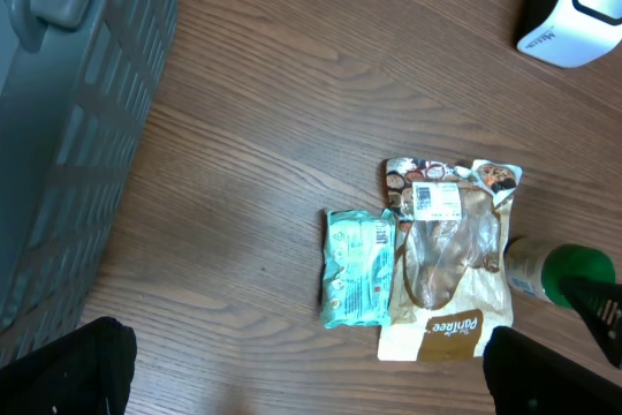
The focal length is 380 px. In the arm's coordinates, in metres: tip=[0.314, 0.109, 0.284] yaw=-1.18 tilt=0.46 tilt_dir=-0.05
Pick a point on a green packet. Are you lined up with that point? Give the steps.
Green packet: pixel (361, 232)
Going straight down, the gripper lands at: (245, 229)
Gap right in the image ≈ 0.114 m
Gap up in the image ≈ -0.001 m
Image right, in the arm's axes = (cos(yaw), sin(yaw)) = (cos(-1.18), sin(-1.18)) = (0.381, -0.925)
Image up, in the arm's axes = (-sin(yaw), cos(yaw)) = (0.925, 0.381)
Move = gap right * image right + gap up * image up = 0.114 * (0.381, -0.925) + (-0.001) * (0.925, 0.381) = (0.043, -0.106) m
New position = tip + move = (0.314, 0.109) + (0.043, -0.106) = (0.357, 0.003) m
Distance to move = sqrt(0.043^2 + (-0.106)^2) = 0.114 m
Lined up (within 0.02 m)? 0.114 >= 0.02, so no
